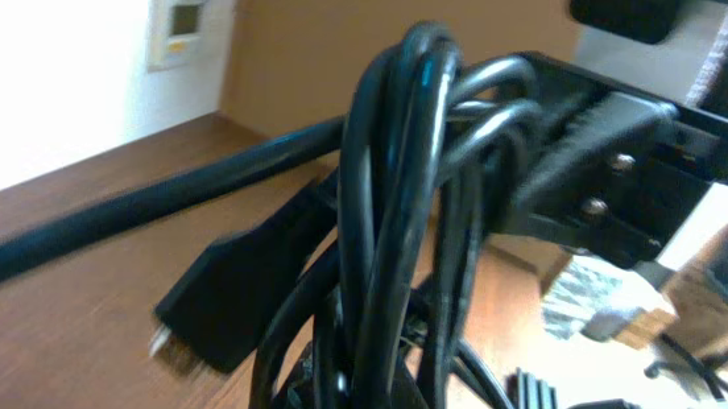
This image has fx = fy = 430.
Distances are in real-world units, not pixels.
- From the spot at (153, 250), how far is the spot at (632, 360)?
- 2554 millimetres
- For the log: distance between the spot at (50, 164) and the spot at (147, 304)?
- 303 millimetres
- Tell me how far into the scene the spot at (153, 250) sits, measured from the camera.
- 577 millimetres
